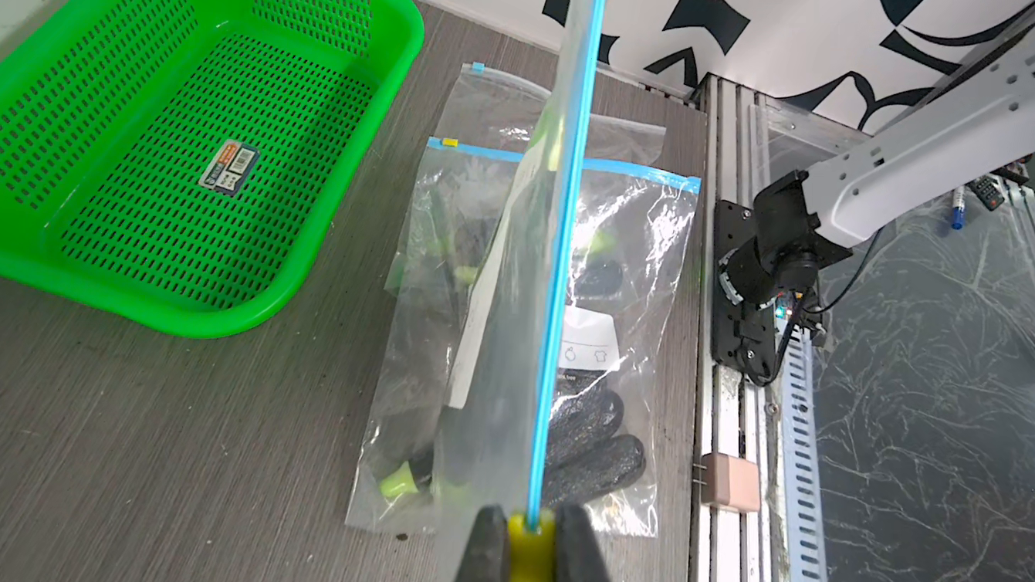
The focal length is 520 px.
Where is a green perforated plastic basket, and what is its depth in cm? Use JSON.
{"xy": [74, 181], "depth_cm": 43.4}
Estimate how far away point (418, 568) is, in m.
0.391
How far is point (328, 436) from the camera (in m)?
0.416
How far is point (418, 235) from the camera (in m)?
0.436
